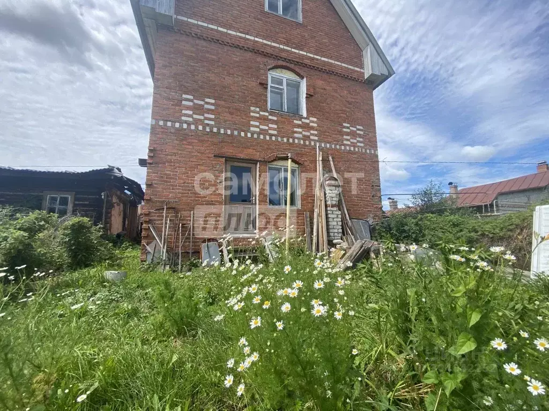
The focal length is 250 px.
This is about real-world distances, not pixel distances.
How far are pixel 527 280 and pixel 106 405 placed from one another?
10.6ft

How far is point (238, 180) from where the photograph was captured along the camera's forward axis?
263 inches

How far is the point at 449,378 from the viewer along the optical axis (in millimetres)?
1080

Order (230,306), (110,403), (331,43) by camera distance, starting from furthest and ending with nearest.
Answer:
(331,43) > (230,306) > (110,403)

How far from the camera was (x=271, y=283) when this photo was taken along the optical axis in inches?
81.5

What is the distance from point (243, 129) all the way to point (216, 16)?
3.25 metres

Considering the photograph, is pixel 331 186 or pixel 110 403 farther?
pixel 331 186

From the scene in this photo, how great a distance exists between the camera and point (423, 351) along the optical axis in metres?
1.45

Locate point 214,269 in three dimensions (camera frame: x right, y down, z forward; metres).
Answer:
(-0.89, 0.95, 3.63)

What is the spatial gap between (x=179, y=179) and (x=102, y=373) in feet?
15.8

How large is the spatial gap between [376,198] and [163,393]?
7.60 metres

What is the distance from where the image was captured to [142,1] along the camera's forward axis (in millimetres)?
5828

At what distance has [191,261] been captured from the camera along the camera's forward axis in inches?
224

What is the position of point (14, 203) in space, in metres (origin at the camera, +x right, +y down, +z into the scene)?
(-9.00, -0.08, 8.51)

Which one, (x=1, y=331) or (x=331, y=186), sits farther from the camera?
(x=331, y=186)

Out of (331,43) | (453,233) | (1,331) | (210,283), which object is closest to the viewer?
(1,331)

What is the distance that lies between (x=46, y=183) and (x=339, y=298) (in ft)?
37.5

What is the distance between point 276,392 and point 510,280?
5.93 feet

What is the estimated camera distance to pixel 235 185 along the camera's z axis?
21.8 ft

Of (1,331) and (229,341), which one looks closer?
(1,331)

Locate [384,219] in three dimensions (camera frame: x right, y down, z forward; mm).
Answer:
(3386, 437, 7562)

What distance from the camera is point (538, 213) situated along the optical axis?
3.50 meters

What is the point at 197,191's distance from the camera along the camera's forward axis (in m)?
6.05
